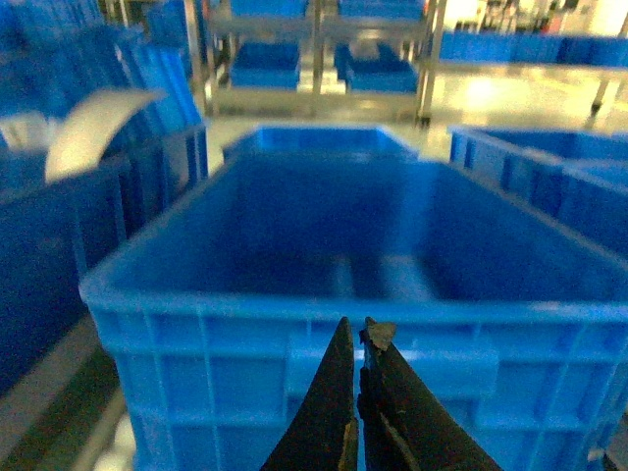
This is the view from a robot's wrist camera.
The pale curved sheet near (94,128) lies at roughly 20.0 in from the camera.
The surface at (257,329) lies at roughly 7.7 in from the camera.
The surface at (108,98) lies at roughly 21.3 in from the camera.
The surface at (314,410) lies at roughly 2.7 in from the camera.
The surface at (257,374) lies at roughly 8.2 in from the camera.
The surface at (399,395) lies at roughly 2.9 in from the camera.
